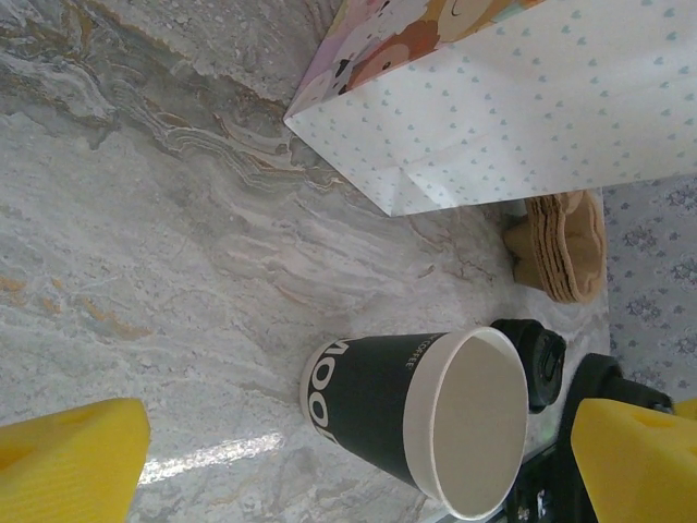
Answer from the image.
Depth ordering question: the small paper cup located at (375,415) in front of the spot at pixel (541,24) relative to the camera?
no
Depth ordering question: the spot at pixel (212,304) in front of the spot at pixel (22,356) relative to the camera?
no
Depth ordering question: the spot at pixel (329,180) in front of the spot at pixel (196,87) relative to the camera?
no
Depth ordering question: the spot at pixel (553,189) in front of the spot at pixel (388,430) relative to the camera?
no
